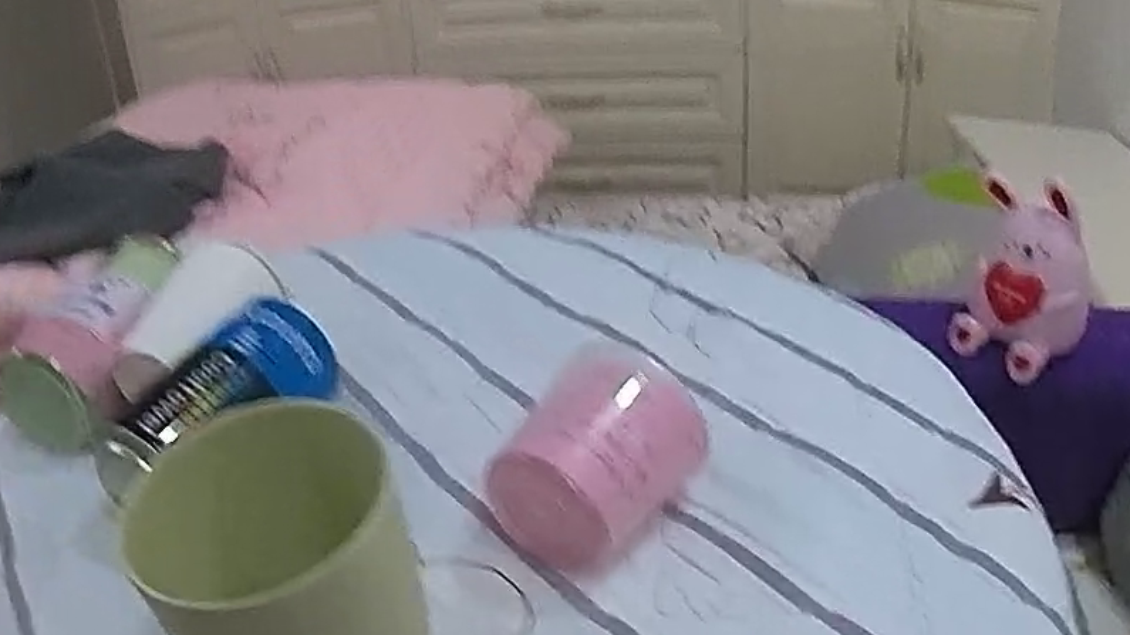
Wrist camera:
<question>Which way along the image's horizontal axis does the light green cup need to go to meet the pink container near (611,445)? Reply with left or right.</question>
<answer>right</answer>
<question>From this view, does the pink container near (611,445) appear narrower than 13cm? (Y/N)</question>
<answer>Y</answer>
